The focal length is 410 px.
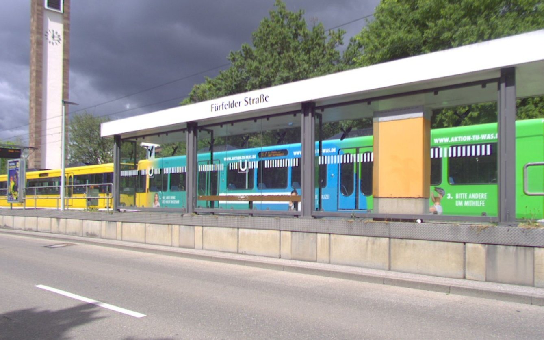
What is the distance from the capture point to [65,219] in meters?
14.4

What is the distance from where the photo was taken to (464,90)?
24.5 feet

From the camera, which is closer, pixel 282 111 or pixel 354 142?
pixel 282 111

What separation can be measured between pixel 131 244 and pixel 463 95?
9008 mm

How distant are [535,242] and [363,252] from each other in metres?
2.63

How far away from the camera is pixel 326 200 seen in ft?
46.4

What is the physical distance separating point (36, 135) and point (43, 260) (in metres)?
53.0

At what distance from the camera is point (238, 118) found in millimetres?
10017

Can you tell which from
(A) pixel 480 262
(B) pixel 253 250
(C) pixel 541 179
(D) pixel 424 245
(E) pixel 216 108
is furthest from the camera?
(C) pixel 541 179

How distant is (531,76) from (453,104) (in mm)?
1911

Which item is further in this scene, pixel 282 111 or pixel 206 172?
pixel 206 172

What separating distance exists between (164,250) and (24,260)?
10.7 ft

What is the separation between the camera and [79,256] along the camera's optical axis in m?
9.98

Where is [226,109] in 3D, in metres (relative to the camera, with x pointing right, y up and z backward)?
(-1.06, 1.36, -9.53)

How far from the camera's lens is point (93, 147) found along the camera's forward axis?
3793cm

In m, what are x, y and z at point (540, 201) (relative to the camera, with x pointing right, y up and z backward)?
(6.79, -0.77, -10.30)

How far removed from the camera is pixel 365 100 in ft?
25.0

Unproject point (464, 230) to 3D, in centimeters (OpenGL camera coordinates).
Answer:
(300, -91, -629)

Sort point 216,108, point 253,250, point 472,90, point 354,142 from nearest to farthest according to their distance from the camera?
point 472,90 < point 253,250 < point 216,108 < point 354,142

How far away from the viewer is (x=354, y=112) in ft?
30.4

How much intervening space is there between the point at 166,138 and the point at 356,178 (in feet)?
21.1

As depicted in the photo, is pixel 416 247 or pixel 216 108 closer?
pixel 416 247

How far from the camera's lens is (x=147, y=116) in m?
11.4
